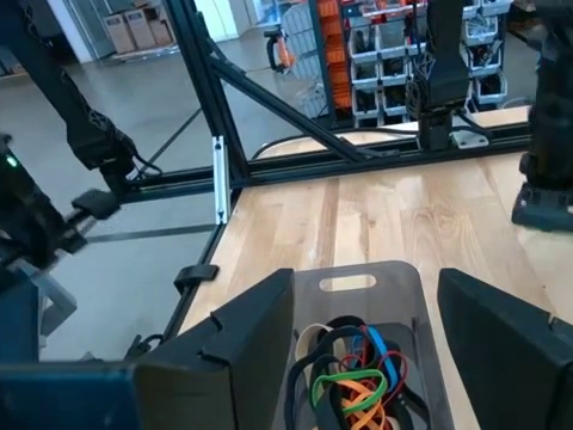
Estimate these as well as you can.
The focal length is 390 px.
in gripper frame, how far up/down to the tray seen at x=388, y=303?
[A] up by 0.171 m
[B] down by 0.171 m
B
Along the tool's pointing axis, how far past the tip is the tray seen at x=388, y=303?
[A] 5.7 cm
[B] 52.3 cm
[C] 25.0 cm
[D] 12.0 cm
C
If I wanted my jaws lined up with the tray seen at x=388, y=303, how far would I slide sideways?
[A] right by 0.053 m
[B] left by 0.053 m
A
